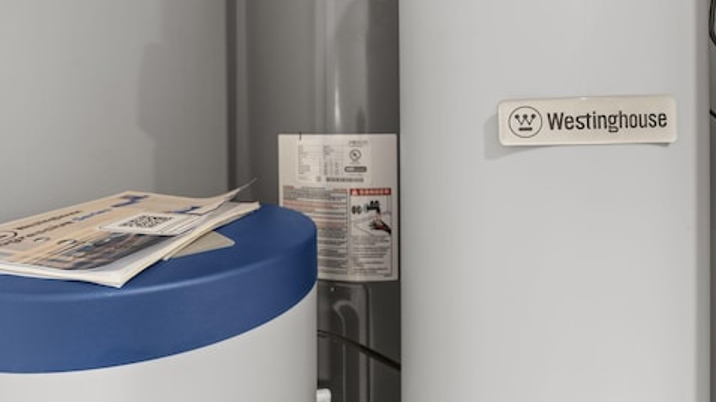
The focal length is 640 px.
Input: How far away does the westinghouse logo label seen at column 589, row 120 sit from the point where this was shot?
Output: 0.585 metres.
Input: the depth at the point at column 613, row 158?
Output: 0.590 metres.
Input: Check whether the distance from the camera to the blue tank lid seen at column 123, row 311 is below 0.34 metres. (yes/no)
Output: No.
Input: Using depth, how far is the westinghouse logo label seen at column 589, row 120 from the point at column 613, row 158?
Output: 0.043 metres.
